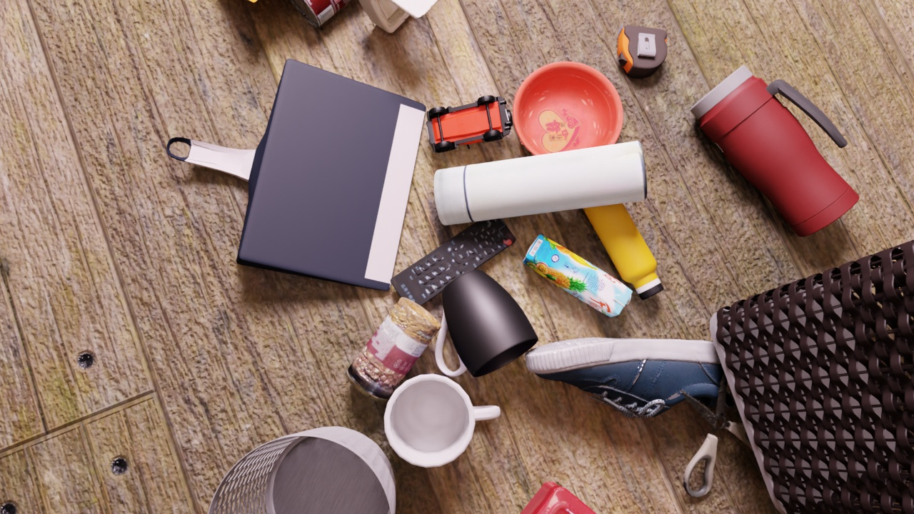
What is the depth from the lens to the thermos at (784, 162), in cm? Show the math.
Opposite edges: (721, 81), (845, 213)
Physical span across the view: about 20.9 cm
Apparent span = sqrt((845 - 721)^2 + (213 - 81)^2) = 181 px
Focal length: about 660 px
Distance from the camera = focal length * physical span / apparent span = 660 * 20.9 / 181 = 76.2 cm
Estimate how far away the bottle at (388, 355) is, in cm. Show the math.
Opposite edges: (423, 308), (362, 391)
Physical span across the view: about 11.4 cm
Apparent span = sqrt((423 - 362)^2 + (391 - 308)^2) = 103 px
Distance from the camera = focal length * physical span / apparent span = 660 * 11.4 / 103 = 73.0 cm
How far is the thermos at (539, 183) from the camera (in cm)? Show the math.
Opposite edges: (434, 199), (645, 170)
Physical span across the view: about 23.7 cm
Apparent span = sqrt((645 - 434)^2 + (199 - 170)^2) = 213 px
Distance from the camera = focal length * physical span / apparent span = 660 * 23.7 / 213 = 73.4 cm
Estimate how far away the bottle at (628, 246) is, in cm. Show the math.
Opposite edges: (602, 206), (652, 296)
Physical span across the view: about 12.0 cm
Apparent span = sqrt((652 - 602)^2 + (296 - 206)^2) = 103 px
Distance from the camera = focal length * physical span / apparent span = 660 * 12.0 / 103 = 76.9 cm
